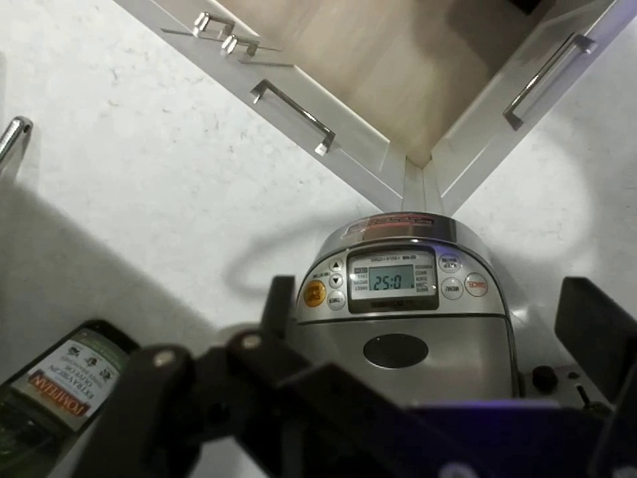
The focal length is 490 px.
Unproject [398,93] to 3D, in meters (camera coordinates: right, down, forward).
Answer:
(0.239, -0.436, 1.450)

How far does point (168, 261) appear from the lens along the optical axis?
2.246 feet

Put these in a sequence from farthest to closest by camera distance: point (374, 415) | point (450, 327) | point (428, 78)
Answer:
point (428, 78) > point (450, 327) > point (374, 415)

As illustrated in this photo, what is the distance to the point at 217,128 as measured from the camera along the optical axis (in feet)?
2.011

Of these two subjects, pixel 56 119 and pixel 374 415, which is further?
pixel 56 119

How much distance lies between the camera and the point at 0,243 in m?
0.726

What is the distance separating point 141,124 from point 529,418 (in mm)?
626

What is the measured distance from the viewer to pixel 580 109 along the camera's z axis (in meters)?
0.534

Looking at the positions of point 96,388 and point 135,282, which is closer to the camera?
point 96,388

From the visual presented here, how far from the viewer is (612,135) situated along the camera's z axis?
0.536 meters

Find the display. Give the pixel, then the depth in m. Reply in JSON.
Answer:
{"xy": [392, 279], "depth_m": 0.458}

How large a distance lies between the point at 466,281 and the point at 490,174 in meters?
0.184

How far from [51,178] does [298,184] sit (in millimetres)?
344

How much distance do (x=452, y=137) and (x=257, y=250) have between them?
83.0 centimetres

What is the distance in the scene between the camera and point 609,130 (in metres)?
0.535

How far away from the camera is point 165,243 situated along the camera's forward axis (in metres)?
0.677

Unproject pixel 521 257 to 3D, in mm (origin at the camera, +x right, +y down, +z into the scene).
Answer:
(252, 24, 597)

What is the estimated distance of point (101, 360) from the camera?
67.4cm
